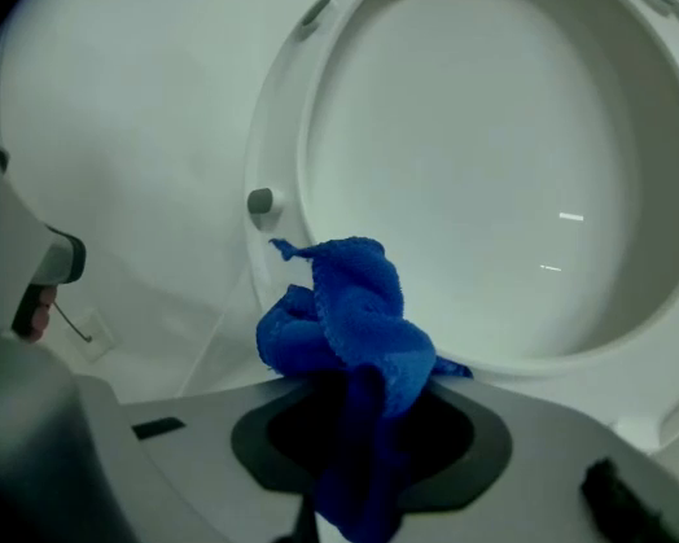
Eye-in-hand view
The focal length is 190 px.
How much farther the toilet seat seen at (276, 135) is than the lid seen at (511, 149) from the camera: 8.1 cm.
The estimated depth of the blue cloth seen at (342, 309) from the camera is 9.4 cm.
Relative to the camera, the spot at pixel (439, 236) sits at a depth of 9.8 cm.
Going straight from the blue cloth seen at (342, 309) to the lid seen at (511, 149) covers 11.7 cm.
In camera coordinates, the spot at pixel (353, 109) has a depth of 10.9 cm.
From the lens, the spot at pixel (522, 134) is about 5.8 cm away.
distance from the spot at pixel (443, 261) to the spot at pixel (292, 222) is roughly 11.6 cm
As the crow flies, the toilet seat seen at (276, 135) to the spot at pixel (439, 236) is 15.2 cm.
